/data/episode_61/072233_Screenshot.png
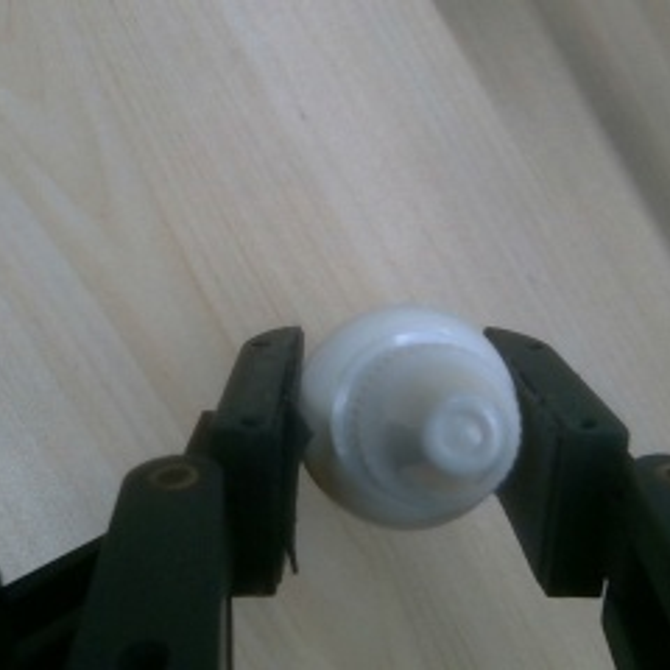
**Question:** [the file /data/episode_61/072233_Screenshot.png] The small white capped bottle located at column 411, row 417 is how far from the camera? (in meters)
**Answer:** 0.073 metres

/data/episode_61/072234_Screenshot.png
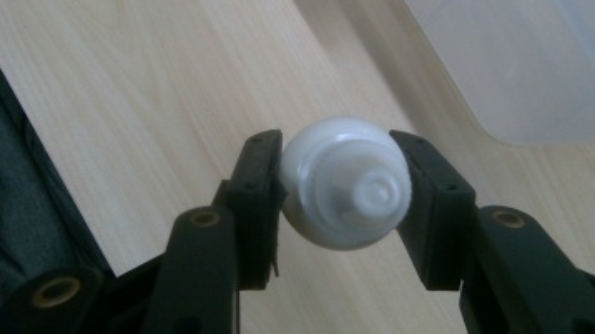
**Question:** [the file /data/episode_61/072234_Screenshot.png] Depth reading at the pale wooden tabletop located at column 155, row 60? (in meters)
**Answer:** 0.196 metres

